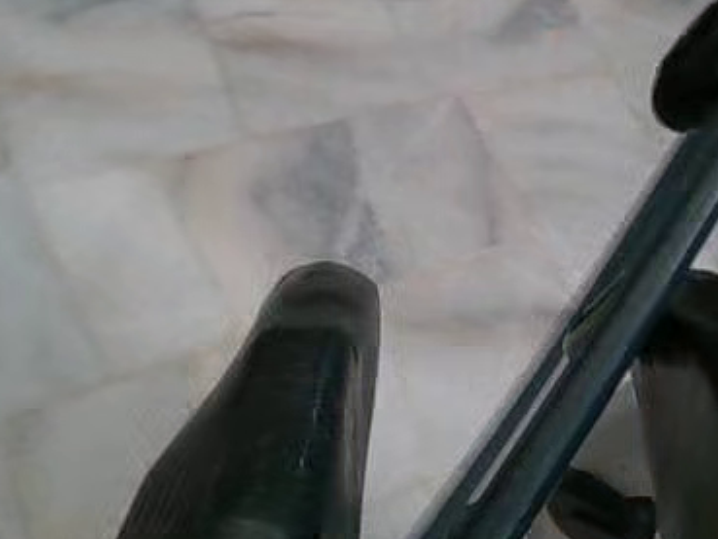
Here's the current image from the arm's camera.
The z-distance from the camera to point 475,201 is 1038 mm.
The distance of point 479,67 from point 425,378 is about 493 mm.
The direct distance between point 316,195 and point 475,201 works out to 210 mm.
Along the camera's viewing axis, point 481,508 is 76 mm out.
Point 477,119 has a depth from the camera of 1100 mm.
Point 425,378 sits 918 mm from the camera.
